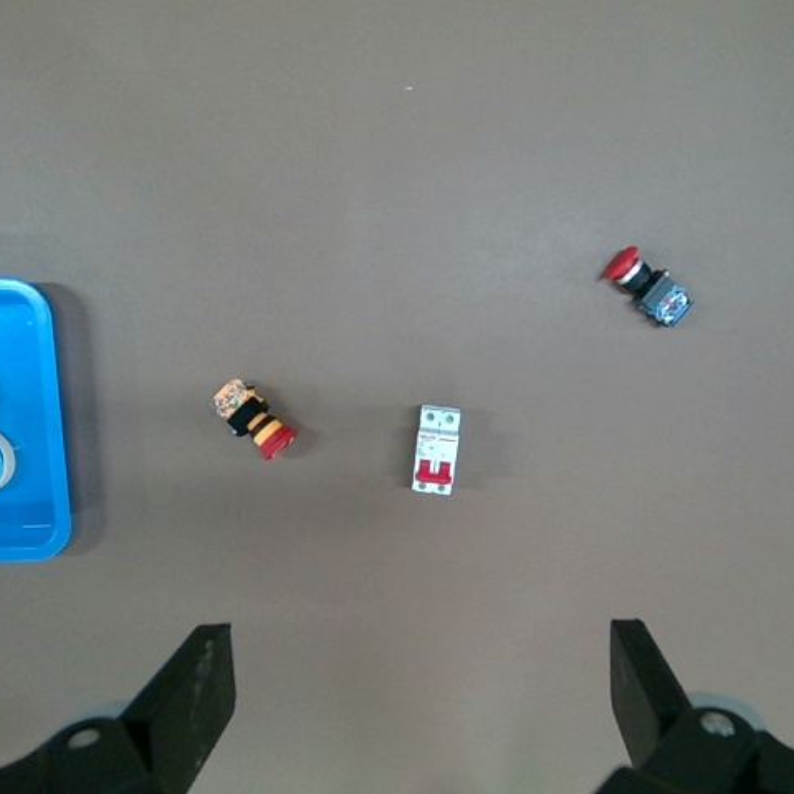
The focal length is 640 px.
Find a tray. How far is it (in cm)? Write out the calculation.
Pixel: (30, 416)
Edges: (0, 278), (0, 561)
Size in pixels = 561 - 278 = 283 px
Physical size ~ 26.3 cm
Depth = focal length * physical size / size in pixels = 640 * 26.3 / 283 = 59.5 cm
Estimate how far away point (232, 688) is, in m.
0.148
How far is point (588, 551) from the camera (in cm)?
64.1
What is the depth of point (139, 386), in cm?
60.8
